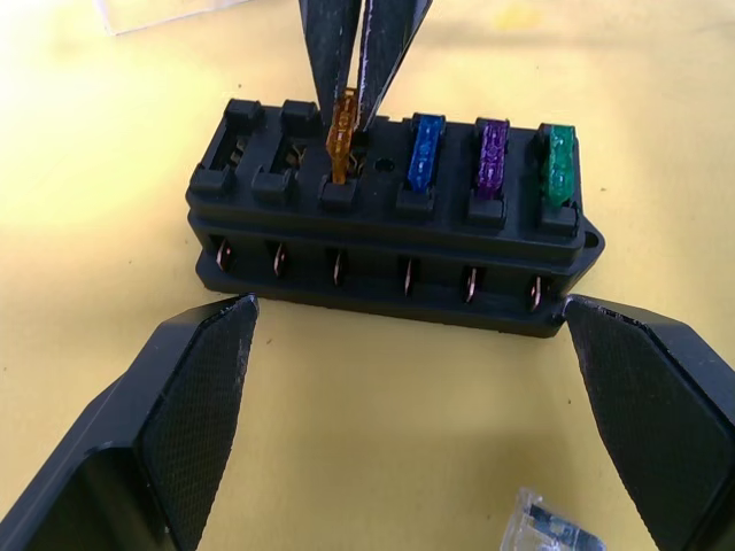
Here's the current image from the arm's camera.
Tell me the distance from the viewpoint to the amber fuse at (342,137). A rough figure will do.

10 centimetres

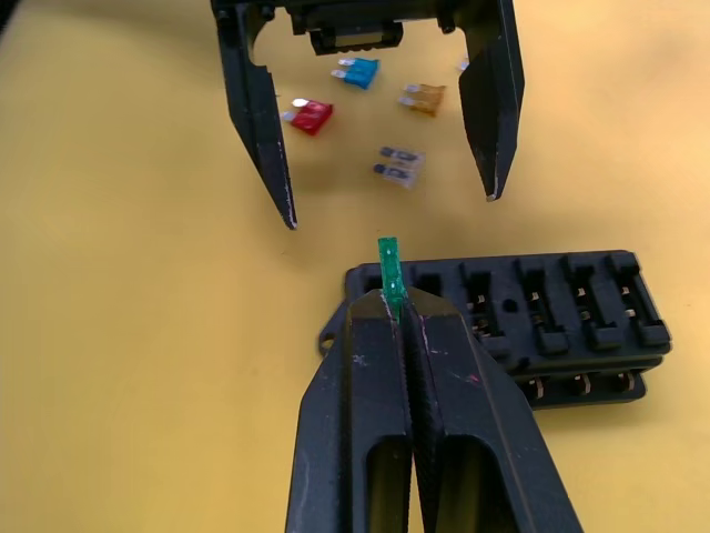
Tell me the distance from the viewpoint to the green fuse at (388,271). A rough figure will do.

11 centimetres

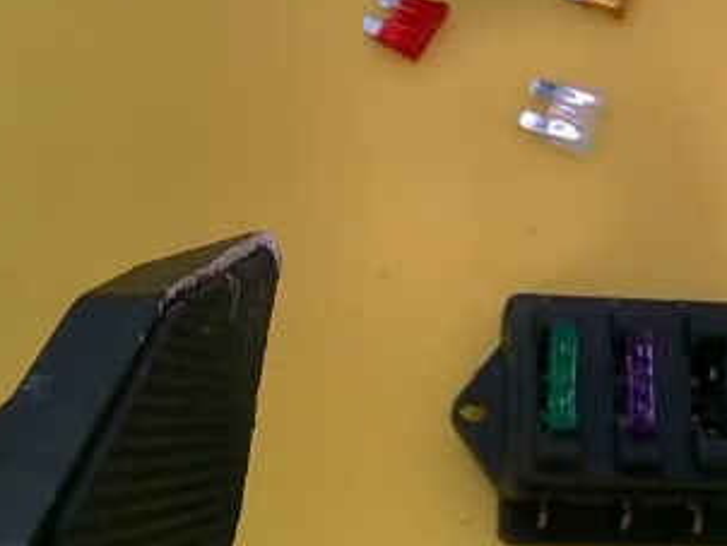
Tell me the distance from the viewpoint to the surface at (475,407). A rough figure will do.

20 centimetres

